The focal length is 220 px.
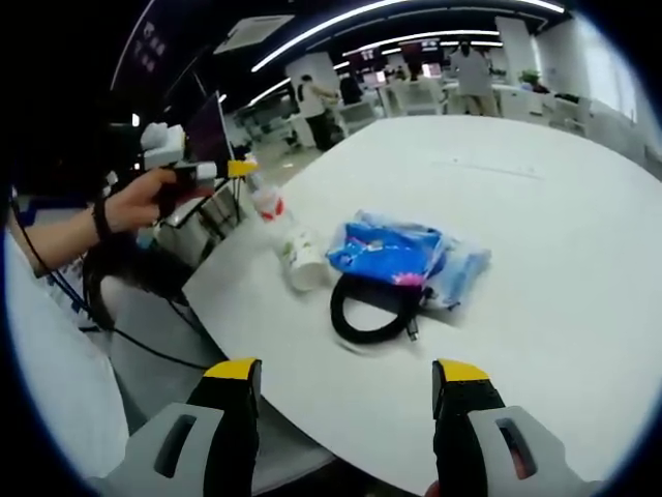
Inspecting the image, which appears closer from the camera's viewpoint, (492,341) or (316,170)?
(492,341)

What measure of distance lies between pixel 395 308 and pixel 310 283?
0.13m

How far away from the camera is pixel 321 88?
2.44 metres

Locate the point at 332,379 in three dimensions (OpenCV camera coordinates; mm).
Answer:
(-9, 135, 219)

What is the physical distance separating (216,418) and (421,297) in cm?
21.5

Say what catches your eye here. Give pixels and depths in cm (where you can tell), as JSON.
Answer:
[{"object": "white paper cup", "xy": [303, 260], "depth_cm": 28.9}, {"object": "clear bottle", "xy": [267, 200]}, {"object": "black cable", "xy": [362, 309]}, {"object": "blue packet", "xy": [398, 256], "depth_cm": 25.6}]

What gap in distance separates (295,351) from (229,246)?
0.39 metres

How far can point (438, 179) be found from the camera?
0.42 meters

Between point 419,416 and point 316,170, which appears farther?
point 316,170

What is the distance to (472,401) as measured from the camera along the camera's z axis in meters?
0.06

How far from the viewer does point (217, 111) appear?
1.442 ft

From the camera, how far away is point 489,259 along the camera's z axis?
0.24m

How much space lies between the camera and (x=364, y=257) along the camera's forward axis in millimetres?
275

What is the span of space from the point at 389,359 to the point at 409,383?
35mm

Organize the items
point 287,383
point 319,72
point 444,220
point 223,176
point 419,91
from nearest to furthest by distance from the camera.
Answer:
point 287,383 → point 223,176 → point 444,220 → point 419,91 → point 319,72

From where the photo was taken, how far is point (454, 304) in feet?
0.66

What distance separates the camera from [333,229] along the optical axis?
41.4 centimetres

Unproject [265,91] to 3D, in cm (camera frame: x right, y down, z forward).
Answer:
(-173.1, -385.3, 377.1)
